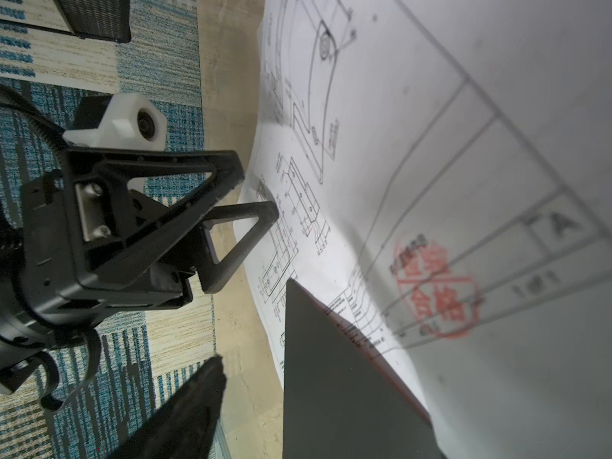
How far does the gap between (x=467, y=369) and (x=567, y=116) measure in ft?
0.254

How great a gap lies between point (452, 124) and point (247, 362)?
1.076 ft

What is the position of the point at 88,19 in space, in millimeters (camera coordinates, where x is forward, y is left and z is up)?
(251, 198, 181)

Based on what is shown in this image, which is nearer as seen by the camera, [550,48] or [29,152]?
[550,48]

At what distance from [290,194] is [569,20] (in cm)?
14.2

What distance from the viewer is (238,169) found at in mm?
162

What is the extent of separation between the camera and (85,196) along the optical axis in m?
0.140

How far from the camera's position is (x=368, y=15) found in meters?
0.094

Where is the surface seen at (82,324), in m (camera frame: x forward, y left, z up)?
(0.162, 0.130, -0.052)

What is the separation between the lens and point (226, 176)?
15.9 centimetres

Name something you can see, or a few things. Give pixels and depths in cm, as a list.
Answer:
- sheet [399, 159]: 9.6 cm

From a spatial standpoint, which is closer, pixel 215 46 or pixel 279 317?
pixel 279 317

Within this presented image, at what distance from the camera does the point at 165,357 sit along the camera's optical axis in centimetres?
52.2

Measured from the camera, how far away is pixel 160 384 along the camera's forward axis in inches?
20.84

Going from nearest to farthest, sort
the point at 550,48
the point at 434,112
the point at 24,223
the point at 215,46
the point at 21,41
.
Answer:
the point at 550,48 < the point at 434,112 < the point at 24,223 < the point at 215,46 < the point at 21,41

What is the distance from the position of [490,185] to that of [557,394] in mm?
56

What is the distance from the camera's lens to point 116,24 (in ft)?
0.869

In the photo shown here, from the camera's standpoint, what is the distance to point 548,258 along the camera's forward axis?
64 mm
